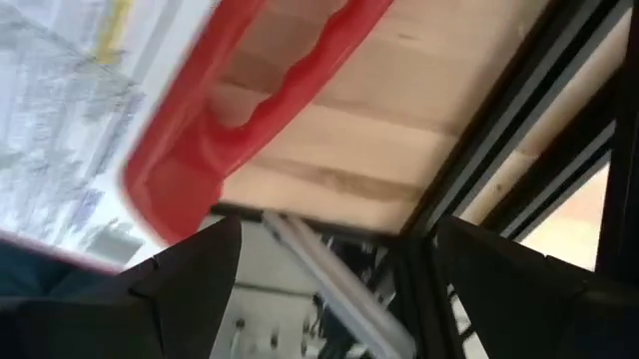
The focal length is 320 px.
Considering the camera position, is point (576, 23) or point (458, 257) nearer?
point (458, 257)

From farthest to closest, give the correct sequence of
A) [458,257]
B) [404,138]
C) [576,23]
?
1. [404,138]
2. [576,23]
3. [458,257]

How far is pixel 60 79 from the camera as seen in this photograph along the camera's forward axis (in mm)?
178

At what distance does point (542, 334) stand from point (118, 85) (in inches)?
8.39

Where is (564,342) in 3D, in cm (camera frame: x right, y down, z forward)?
(4.8, 3.2, 6.3)

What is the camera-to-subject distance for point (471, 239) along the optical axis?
9.1 cm

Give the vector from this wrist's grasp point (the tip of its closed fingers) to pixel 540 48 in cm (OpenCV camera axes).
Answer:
(10.6, -8.8, 6.0)

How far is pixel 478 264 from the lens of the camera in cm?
8.7

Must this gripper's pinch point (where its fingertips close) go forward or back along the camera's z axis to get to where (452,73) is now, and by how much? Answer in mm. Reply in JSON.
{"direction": "forward", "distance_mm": 70}

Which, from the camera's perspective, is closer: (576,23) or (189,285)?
(189,285)

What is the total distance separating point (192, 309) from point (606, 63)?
229 millimetres

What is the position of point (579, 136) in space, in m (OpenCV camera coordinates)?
(0.167, -0.029, 0.205)

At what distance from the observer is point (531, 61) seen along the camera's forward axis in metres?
0.17

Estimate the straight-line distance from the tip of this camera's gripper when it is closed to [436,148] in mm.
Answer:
135

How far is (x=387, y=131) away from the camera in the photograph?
0.21 meters

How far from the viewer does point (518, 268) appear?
2.90 inches

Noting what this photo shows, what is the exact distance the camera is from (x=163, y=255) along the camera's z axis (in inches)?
2.88

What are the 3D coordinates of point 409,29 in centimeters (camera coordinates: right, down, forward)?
(4.6, -7.7, 16.4)

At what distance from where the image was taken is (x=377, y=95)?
0.633ft

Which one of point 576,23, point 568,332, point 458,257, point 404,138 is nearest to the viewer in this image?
point 568,332

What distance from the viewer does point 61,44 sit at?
6.50 inches

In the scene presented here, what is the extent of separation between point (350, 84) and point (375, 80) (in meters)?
0.01

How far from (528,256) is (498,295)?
0.040ft

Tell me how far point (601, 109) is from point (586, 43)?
2.09 inches

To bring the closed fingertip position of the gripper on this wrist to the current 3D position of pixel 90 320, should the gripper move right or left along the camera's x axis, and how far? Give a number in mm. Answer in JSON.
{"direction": "left", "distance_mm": 39}

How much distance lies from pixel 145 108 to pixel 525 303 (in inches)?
7.97

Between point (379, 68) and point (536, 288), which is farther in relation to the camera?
point (379, 68)
